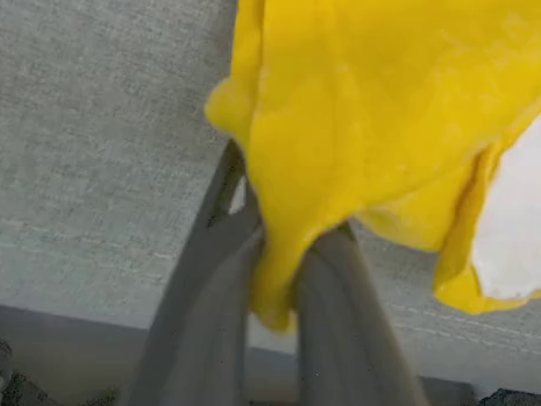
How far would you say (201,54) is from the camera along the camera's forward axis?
137 mm

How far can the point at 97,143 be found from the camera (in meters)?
0.136

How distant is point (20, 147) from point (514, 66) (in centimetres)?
11.8

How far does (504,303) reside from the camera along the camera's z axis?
0.176 metres

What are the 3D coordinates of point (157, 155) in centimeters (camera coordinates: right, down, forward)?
(-2.8, -1.2, 14.1)

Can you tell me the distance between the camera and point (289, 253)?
0.080m

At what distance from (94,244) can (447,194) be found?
9.3cm

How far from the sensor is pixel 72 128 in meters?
0.133

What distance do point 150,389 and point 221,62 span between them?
95 mm

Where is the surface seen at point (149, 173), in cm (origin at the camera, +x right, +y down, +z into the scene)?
(-3.0, -0.8, 14.3)

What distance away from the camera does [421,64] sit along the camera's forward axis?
0.124m

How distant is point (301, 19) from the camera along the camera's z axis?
131mm

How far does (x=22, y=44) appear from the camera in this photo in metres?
0.122

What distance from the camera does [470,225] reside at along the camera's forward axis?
15.6cm

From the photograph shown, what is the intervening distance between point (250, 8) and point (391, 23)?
1.37 inches

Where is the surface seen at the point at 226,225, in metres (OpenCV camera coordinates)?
(-0.006, 0.003, 0.083)
